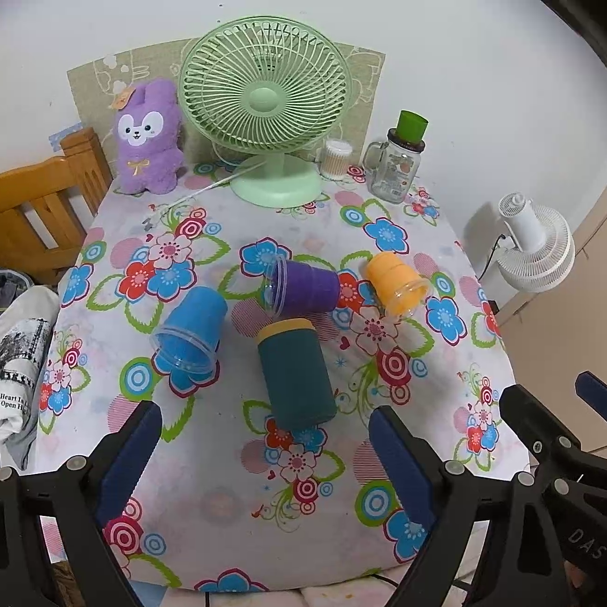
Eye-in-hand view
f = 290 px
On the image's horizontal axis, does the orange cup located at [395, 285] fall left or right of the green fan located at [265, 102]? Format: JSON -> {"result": "right"}
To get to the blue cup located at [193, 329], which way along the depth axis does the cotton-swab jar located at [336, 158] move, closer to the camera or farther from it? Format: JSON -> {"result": "closer"}
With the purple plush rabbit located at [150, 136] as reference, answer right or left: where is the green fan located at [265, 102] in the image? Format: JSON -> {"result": "right"}
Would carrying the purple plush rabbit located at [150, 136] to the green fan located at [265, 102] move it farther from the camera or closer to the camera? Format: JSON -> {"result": "closer"}
